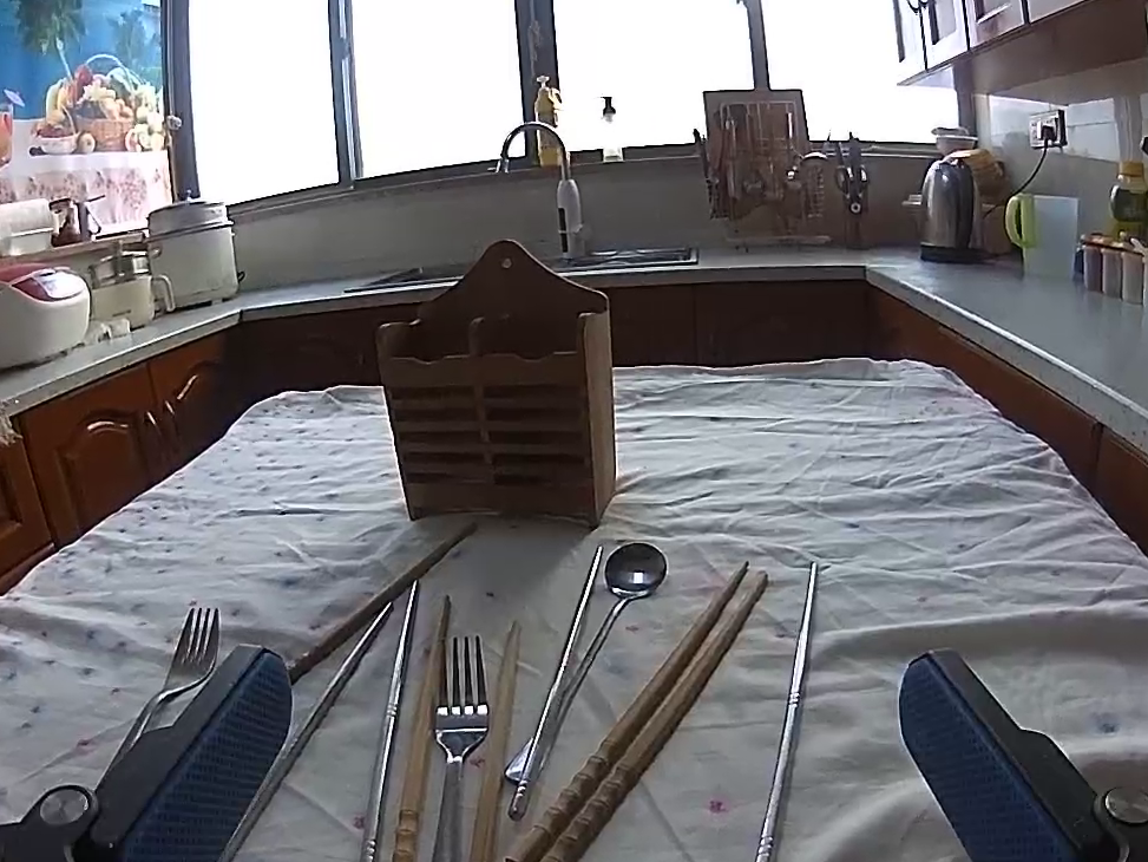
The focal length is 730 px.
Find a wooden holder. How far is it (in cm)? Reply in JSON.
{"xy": [496, 383], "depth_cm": 46.9}
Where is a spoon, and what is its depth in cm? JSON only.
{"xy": [634, 569], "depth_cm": 40.1}
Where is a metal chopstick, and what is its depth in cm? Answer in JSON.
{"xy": [791, 719], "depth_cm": 28.2}
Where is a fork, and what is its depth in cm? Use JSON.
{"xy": [463, 681], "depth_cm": 32.8}
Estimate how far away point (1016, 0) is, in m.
0.962
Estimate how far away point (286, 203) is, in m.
2.146
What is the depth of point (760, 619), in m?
0.360
